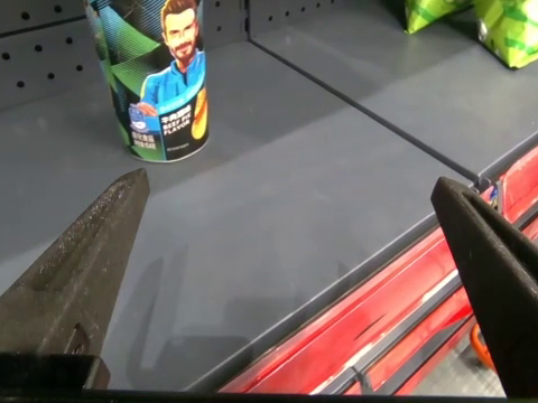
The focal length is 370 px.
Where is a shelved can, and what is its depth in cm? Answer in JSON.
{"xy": [147, 29], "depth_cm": 20.7}
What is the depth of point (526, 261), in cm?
8.7
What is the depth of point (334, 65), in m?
0.37
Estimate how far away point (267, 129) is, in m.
0.30
